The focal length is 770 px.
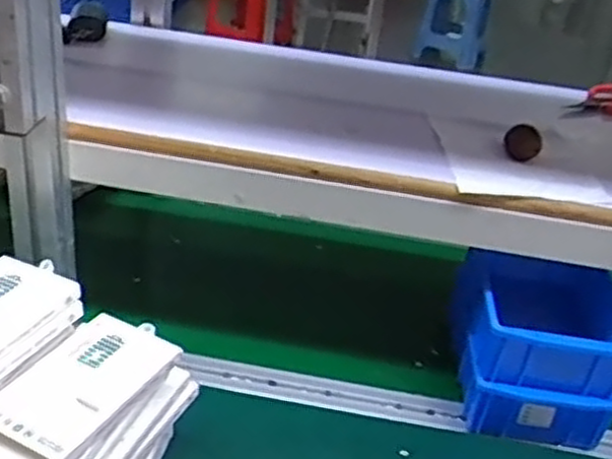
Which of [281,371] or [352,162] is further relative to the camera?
[281,371]

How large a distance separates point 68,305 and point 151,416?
0.106m

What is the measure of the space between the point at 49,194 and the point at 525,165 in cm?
41.0

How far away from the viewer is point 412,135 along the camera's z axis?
0.719 meters

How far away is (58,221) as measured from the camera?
0.665 meters

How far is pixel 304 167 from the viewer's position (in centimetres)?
64.5

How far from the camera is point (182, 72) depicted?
86.1 centimetres

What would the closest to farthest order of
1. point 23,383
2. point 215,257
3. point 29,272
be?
point 23,383 → point 29,272 → point 215,257

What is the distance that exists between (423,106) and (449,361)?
0.260 meters

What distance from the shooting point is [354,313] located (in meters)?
0.929

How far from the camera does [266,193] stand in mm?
660

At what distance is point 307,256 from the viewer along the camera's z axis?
0.909 metres

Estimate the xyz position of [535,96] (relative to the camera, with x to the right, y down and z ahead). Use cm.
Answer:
(23.7, -13.7, 80.8)

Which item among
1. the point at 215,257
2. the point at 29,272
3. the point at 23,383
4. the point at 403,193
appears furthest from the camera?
the point at 215,257

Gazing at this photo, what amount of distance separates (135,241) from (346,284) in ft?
0.881

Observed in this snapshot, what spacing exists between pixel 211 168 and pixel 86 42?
283mm

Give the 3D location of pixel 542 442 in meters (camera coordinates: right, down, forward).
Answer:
(0.212, 0.191, 0.702)

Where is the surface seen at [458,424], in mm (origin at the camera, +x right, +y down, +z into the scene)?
(141, 181, 721)

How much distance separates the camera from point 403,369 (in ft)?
2.562

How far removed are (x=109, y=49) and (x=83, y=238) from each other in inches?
9.55

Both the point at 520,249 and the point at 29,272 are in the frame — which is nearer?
the point at 29,272

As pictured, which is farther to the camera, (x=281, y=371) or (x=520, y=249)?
(x=281, y=371)

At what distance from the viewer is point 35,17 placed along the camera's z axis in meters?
0.558
